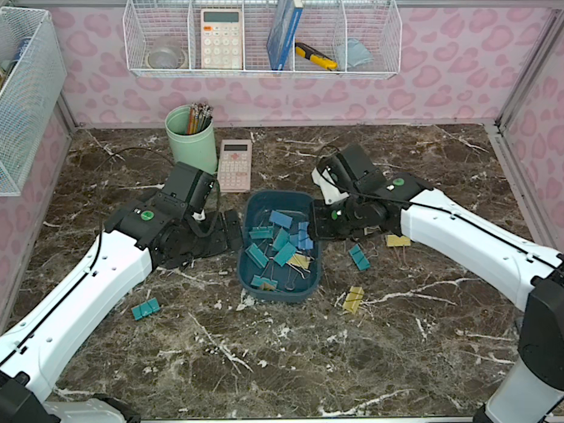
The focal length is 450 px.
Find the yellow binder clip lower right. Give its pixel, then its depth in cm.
(355, 293), 91.4 cm
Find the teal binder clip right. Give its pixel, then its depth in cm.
(362, 261), 95.9 cm
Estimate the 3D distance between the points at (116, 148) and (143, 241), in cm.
71.6
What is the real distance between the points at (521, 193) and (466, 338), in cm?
43.3
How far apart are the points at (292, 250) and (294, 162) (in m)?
0.272
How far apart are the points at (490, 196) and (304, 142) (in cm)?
47.0
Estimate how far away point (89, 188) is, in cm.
110.5
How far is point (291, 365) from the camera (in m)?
0.838
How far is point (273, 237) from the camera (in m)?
0.993
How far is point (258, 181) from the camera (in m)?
1.114
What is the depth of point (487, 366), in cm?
83.5
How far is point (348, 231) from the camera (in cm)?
74.4
